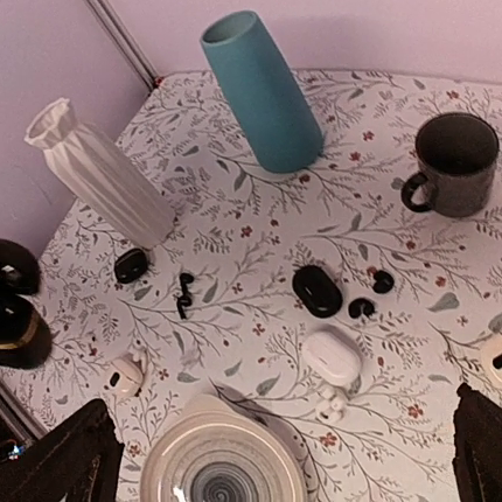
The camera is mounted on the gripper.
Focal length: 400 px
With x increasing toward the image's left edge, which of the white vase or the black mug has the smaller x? the black mug
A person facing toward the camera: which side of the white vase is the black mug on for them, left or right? left
